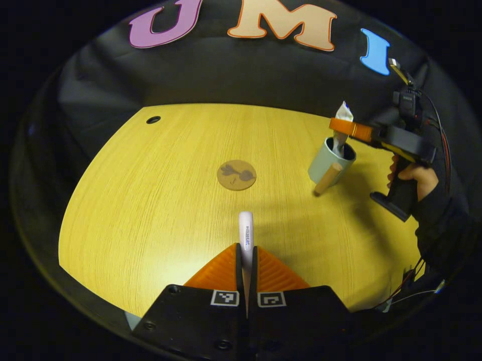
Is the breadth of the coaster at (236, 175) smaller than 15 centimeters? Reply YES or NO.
YES
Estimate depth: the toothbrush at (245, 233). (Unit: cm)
14.2
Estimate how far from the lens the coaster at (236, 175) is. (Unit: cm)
32.3
